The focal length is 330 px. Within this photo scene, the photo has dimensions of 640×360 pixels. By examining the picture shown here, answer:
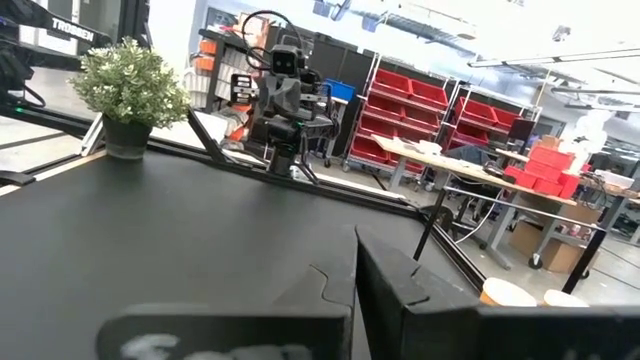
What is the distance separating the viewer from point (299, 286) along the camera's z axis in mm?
64

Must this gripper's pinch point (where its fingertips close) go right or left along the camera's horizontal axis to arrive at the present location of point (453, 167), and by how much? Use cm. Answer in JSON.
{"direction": "right", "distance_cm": 107.9}

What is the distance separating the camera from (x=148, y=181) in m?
0.57

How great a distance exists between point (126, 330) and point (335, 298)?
0.03 m

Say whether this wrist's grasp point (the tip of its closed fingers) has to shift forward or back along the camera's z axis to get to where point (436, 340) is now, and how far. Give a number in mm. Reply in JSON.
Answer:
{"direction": "back", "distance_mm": 63}

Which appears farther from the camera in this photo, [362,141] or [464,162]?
[362,141]

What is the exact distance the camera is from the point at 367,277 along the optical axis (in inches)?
3.29

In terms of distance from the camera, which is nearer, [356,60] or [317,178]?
[317,178]

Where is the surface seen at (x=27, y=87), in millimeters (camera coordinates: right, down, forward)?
(-641, -204, 699)

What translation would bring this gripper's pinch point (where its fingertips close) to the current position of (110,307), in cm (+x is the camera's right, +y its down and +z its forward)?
(-20.3, 9.7, 18.4)

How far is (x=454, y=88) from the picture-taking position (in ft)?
14.75

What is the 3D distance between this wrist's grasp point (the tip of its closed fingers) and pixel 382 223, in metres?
0.61

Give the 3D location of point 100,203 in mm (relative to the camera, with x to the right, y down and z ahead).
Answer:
(-313, 31, 454)

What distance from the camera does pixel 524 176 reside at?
8.823 feet

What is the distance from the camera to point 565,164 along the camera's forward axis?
102.74 inches

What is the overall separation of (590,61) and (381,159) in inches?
123.66

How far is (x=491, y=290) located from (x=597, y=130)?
3341mm

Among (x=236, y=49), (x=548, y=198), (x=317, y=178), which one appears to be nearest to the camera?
(x=317, y=178)

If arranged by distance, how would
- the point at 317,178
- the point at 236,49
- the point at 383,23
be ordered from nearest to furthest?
the point at 317,178 → the point at 236,49 → the point at 383,23

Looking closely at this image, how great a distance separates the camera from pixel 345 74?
4370mm

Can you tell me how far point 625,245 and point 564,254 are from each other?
235.6cm

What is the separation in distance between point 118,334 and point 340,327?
0.081 ft

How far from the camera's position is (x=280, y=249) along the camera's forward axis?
478 mm

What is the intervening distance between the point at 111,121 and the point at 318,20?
15.879 ft

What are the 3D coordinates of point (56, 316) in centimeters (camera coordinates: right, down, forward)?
(-22.2, 11.3, 26.9)

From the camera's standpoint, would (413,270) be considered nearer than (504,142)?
Yes

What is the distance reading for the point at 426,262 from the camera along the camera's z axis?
57.9cm
